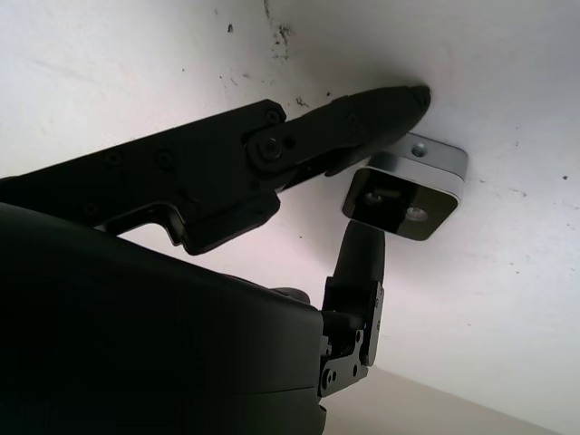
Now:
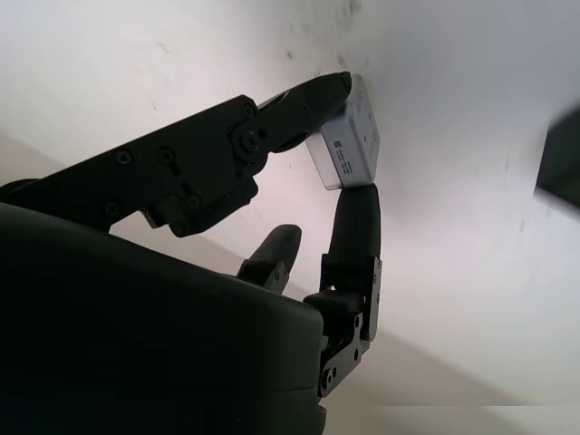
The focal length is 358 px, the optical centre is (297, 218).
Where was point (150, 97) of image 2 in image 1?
hidden
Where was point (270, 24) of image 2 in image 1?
[211, 83]
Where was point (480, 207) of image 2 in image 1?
[548, 239]
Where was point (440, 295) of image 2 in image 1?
[538, 356]
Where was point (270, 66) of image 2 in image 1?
hidden
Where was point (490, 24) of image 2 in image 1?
out of view
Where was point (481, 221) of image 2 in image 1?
[557, 257]
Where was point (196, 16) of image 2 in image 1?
[145, 101]
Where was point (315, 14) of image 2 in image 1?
[248, 56]
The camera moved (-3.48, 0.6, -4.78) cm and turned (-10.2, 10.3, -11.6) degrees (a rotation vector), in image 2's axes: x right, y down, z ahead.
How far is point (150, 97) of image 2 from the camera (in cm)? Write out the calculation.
Match in image 1: hidden, so can't triangulate
Estimated depth ≈ 30.1 cm
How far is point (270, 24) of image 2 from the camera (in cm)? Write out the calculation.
Match in image 1: (211, 83)
Lens distortion: small
Without the rotation = (211, 83) rotated by (10.2, -10.3, 11.6) degrees = (169, -31)
Shift in x = 169 - 270 = -101 px
Pixels from centre = 169 - 297 = -128 px
Depth = (focal length · move right - pixels from centre · move ahead) / shift = (358 · (-3.48) - (-128) · (-4.78)) / (-101) = (-1245.84 - 611.84) / (-101) = -1857.68 / (-101) = 18.4 cm
